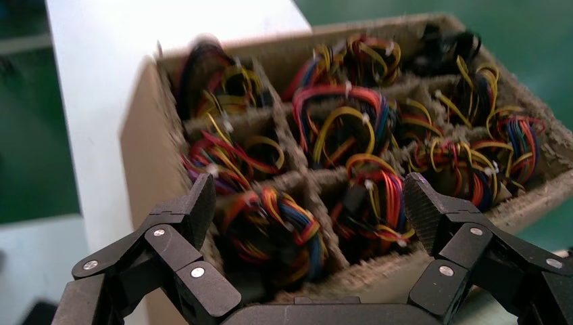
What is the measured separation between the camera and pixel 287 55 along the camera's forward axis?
0.32 meters

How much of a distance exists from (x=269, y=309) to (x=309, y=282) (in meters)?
0.17

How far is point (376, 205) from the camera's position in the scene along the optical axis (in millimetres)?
256

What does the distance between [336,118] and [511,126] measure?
0.18 m

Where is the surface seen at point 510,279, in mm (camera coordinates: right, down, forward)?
(70, 35, 91)

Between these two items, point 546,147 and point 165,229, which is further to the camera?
point 546,147

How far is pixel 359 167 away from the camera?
26.9cm

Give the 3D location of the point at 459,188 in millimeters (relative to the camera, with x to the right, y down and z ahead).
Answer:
(168, 22, 287)

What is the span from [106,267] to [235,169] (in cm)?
15.9

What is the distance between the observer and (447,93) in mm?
349

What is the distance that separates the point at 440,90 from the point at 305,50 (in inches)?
6.56

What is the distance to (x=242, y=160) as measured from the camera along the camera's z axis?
9.94 inches

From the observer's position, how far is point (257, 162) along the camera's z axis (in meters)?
0.26

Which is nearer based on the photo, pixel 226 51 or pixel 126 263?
pixel 126 263

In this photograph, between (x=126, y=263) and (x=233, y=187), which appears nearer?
(x=126, y=263)

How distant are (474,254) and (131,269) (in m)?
0.10

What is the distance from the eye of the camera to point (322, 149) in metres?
0.30

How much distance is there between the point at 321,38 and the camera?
318 millimetres

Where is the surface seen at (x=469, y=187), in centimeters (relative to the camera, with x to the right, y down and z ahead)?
(16.3, 1.9, 26.3)

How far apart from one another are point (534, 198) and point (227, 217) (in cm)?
27.4

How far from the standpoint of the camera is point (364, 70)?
1.085ft
